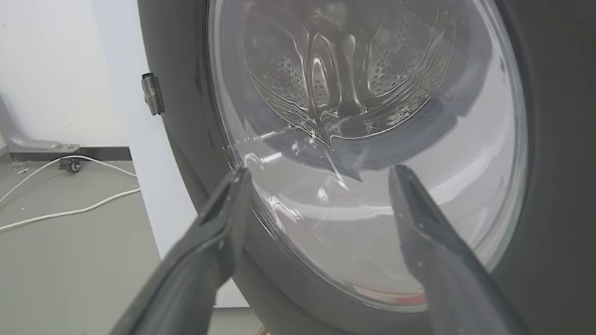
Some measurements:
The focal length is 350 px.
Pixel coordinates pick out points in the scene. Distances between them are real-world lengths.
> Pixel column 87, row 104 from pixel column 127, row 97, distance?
I'd say 30.6 inches.
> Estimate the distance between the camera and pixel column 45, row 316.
27.7 inches, roughly.
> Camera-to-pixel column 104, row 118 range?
I'd estimate 43.9 inches.
